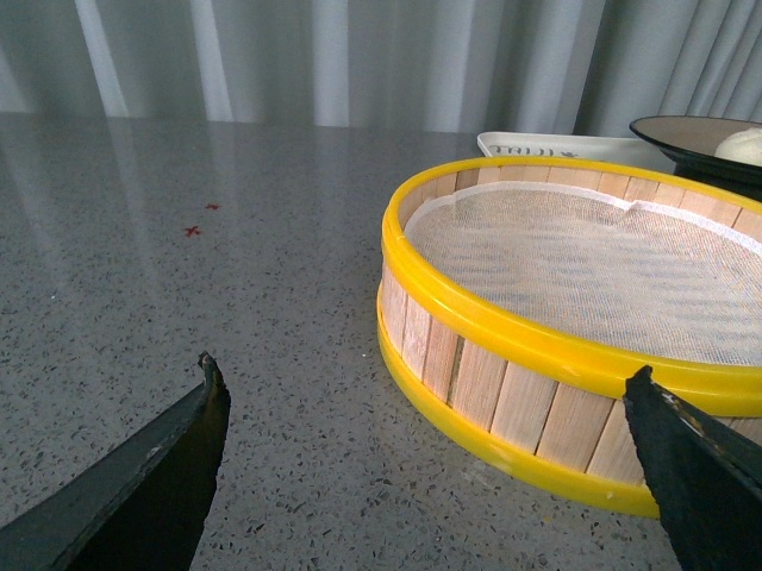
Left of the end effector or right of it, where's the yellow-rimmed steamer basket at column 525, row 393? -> That's right.
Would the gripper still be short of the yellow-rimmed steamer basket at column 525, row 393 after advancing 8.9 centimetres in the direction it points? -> Nope
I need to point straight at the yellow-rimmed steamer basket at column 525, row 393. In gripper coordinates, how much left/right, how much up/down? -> It's 4.2 centimetres to the right and 4.4 centimetres down.
